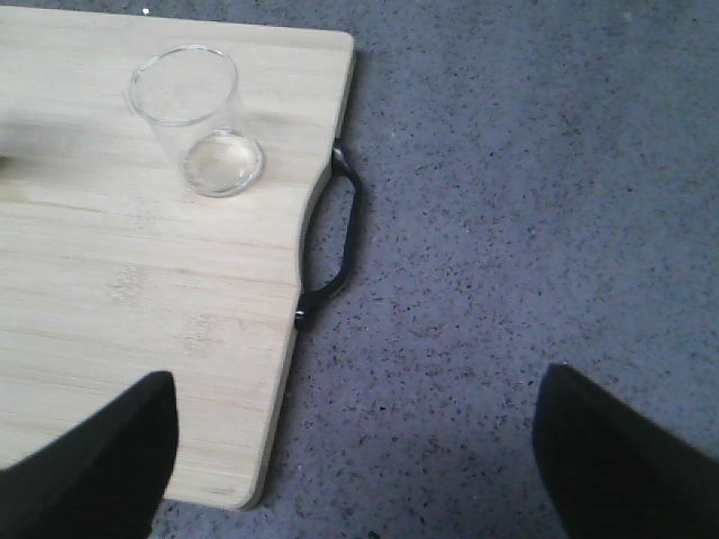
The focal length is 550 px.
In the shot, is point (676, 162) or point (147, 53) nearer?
point (676, 162)

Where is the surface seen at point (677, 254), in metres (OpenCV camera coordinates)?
(0.163, -0.002, 0.288)

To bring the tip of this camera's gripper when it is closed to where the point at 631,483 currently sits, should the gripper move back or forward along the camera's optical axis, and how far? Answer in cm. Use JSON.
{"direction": "back", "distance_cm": 3.6}

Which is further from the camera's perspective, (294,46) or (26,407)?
(294,46)

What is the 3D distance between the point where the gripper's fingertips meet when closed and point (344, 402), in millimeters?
142

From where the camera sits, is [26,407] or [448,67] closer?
[26,407]

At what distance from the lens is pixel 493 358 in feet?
0.864

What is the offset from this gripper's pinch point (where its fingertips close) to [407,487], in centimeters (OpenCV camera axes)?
(1.8, 6.7, 12.0)

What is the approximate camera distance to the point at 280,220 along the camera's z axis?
28.4 cm

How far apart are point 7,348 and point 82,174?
0.327ft

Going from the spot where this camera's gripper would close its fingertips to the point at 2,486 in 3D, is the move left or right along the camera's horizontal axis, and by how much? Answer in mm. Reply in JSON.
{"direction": "left", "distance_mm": 48}

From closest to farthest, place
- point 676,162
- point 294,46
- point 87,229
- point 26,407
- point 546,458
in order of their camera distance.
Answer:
point 546,458 → point 26,407 → point 87,229 → point 676,162 → point 294,46

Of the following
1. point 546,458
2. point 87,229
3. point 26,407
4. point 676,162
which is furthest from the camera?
point 676,162

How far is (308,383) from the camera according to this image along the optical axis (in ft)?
0.851

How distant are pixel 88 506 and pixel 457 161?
274 millimetres

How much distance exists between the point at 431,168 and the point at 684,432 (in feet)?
0.590

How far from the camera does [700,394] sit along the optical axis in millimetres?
254

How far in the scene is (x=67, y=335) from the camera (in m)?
0.255

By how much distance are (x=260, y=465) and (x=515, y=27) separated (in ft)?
1.032

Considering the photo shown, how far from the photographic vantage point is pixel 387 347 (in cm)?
26.7

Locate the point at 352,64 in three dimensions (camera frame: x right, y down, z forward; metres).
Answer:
(-0.008, -0.120, 0.343)

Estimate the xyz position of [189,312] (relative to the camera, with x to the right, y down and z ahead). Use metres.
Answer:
(-0.083, 0.026, 0.260)

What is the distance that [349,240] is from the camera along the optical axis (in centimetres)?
28.7

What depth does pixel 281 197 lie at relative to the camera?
29.1cm

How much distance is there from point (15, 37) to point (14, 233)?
0.499 ft

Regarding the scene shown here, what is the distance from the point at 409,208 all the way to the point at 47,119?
8.46 inches

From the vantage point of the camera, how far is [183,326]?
25.7 cm
